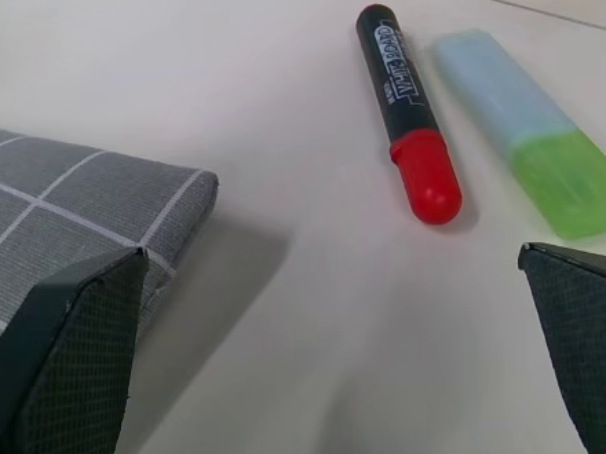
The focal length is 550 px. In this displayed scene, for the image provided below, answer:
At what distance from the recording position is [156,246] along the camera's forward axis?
0.496ft

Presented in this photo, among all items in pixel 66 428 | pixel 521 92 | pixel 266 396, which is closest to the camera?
pixel 66 428

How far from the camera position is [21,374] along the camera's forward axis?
0.060m

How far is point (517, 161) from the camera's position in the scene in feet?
0.625

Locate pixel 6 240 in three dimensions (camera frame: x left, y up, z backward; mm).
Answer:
(88, -4, -158)

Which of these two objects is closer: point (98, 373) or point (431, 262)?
point (98, 373)

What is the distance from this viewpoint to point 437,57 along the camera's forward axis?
0.814 ft

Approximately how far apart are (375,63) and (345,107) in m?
0.023

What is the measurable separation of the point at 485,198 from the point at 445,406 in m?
0.078

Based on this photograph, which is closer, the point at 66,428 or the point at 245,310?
the point at 66,428

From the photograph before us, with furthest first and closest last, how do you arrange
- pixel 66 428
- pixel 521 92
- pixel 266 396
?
pixel 521 92
pixel 266 396
pixel 66 428

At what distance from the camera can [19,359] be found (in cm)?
6.2

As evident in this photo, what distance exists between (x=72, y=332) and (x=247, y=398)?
0.298 feet

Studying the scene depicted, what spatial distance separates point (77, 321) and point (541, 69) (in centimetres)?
22.7

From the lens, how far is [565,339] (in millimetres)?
90

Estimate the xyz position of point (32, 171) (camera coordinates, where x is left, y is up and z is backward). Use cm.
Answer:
(9.0, 1.9, -17.8)

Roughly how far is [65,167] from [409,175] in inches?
4.57

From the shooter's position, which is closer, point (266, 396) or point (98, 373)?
point (98, 373)

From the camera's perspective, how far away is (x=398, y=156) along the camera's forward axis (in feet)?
0.652

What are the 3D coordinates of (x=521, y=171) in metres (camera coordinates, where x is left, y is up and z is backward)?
(-0.075, 0.019, -0.189)

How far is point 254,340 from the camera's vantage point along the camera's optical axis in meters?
0.164

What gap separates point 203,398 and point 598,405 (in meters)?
0.104

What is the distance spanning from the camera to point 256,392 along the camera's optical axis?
0.498ft
